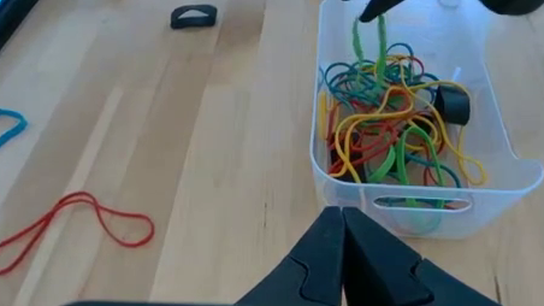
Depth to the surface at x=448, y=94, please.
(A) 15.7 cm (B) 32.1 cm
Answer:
B
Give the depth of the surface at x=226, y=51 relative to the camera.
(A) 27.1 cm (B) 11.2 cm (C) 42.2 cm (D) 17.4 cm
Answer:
C
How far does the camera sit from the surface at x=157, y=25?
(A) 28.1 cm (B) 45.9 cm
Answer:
B
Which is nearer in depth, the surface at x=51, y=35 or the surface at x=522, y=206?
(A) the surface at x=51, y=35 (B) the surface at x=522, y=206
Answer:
B
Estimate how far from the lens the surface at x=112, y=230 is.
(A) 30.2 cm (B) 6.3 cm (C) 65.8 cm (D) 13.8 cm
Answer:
A
